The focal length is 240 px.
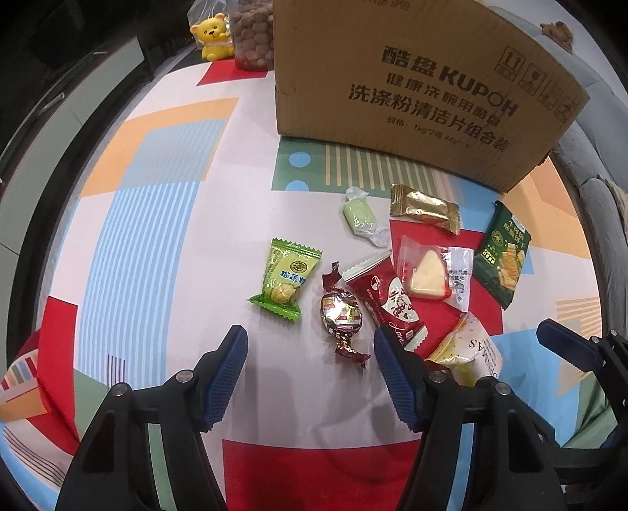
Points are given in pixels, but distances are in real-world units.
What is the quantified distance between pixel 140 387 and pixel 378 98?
253 millimetres

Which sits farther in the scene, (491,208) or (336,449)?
(491,208)

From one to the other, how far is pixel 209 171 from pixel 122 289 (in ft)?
0.380

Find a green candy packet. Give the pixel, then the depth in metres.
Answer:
[285, 279], 0.133 metres

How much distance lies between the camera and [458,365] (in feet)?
0.353

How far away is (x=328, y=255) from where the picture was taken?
154 mm

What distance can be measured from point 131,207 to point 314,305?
176mm

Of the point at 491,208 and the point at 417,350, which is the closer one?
the point at 417,350

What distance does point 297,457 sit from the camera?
0.366ft

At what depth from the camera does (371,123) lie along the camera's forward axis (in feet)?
0.497

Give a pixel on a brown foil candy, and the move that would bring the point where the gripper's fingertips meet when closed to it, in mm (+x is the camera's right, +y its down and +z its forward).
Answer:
(341, 314), offset (16, -10, -5)

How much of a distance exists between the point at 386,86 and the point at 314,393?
194 millimetres

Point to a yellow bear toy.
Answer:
[213,35]

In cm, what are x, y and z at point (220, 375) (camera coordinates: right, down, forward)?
(-3.5, 4.1, 8.1)

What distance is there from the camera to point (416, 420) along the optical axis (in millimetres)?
60

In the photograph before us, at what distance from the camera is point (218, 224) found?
0.158 m

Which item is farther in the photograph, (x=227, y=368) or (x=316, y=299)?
(x=316, y=299)

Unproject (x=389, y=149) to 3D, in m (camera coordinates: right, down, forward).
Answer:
(0.064, -0.096, 0.173)

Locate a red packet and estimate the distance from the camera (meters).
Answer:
(388, 298), 0.125 meters

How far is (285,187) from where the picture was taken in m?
0.170

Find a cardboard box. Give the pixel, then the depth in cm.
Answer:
(412,79), 10.7 cm

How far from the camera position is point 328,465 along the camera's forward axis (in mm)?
110
